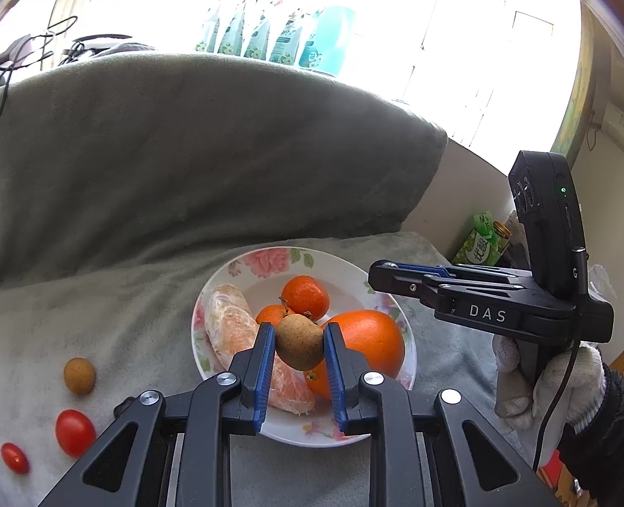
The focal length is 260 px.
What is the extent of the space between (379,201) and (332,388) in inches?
12.92

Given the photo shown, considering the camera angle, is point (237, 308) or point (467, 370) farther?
point (467, 370)

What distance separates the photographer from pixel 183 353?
16.5 cm

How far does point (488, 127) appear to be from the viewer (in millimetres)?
1444

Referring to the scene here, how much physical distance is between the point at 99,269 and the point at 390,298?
30.3 centimetres

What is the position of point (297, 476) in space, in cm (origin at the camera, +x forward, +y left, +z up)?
(11.9, 0.7, -14.3)

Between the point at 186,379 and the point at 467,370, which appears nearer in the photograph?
the point at 186,379

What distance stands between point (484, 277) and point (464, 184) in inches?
17.53

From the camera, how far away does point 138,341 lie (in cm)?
15.5

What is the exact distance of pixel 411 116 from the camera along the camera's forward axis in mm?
297

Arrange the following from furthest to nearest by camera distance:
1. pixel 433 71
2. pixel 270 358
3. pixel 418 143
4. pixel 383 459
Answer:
pixel 433 71, pixel 418 143, pixel 270 358, pixel 383 459

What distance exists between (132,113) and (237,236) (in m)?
0.177

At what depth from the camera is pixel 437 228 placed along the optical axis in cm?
57.0

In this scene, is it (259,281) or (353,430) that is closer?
(353,430)

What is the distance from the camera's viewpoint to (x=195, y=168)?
0.214 metres

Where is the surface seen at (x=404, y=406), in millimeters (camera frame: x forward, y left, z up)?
(64, -28, -45)

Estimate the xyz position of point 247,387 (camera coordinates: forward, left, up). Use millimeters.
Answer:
(72, 20, -43)

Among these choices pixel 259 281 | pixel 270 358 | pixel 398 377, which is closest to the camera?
pixel 270 358

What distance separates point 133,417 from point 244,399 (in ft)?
0.121

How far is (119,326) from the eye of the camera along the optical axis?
0.511 feet

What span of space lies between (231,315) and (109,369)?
10.8cm

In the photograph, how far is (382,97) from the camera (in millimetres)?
271

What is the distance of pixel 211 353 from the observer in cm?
14.9
